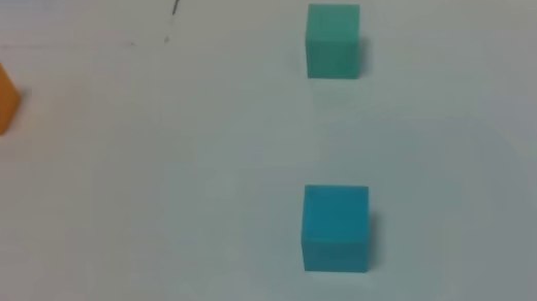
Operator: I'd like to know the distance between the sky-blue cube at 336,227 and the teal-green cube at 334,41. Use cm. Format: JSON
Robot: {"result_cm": 17.0}
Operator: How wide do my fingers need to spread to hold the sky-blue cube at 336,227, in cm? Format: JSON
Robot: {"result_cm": 4.0}
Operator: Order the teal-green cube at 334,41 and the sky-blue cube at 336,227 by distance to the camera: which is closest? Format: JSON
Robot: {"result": "sky-blue cube"}
